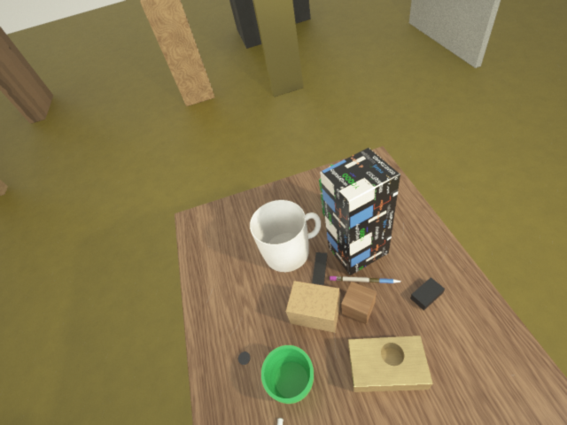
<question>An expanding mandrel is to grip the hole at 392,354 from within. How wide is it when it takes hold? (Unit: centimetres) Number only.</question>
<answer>3.1</answer>
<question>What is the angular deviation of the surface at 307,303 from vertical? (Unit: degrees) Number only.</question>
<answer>90</answer>
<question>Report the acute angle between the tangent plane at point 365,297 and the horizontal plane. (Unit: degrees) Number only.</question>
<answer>0</answer>
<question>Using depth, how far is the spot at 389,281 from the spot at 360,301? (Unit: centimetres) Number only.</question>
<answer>8.1</answer>
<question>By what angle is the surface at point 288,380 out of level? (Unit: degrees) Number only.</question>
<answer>0</answer>
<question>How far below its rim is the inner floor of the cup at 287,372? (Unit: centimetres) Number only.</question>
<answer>4.3</answer>
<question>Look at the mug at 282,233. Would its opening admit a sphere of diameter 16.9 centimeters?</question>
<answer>nope</answer>
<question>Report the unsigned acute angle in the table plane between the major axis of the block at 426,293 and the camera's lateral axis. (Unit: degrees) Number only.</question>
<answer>36</answer>
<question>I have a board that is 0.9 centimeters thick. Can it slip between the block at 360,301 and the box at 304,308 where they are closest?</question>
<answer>nope</answer>
